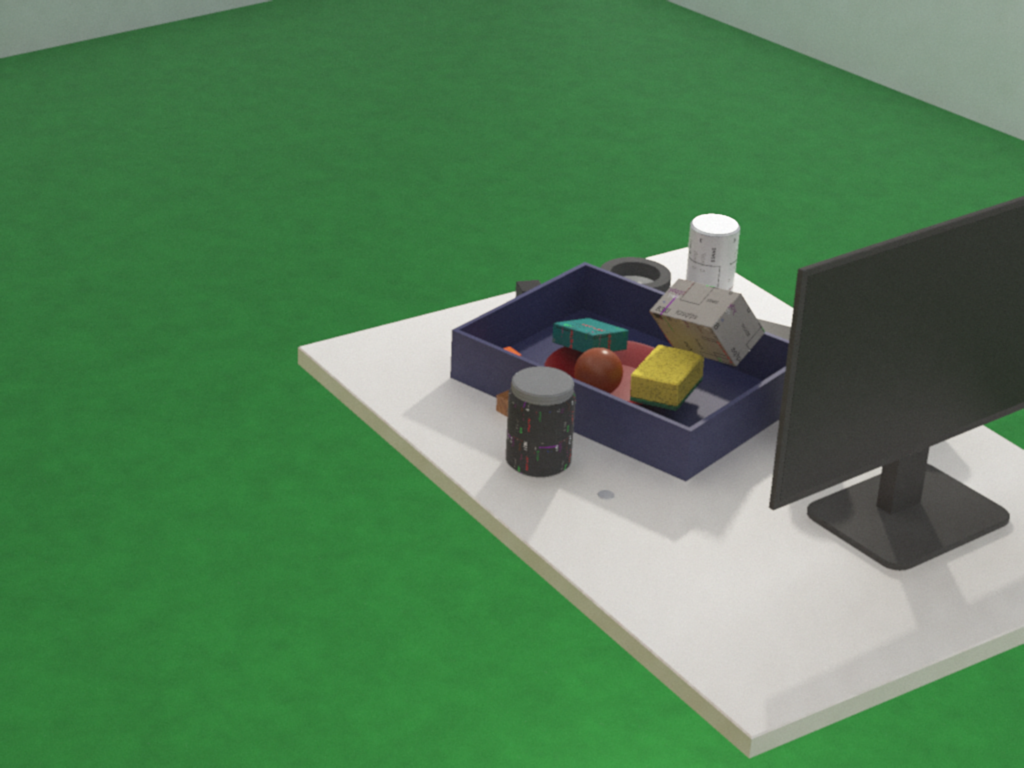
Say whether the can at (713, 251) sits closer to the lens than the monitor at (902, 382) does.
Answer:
nope
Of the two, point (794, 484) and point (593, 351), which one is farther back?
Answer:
point (593, 351)
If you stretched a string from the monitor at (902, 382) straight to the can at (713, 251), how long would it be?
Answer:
0.66 m
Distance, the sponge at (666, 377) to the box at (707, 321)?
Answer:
0.09 m
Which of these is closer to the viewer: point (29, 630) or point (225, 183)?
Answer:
point (29, 630)
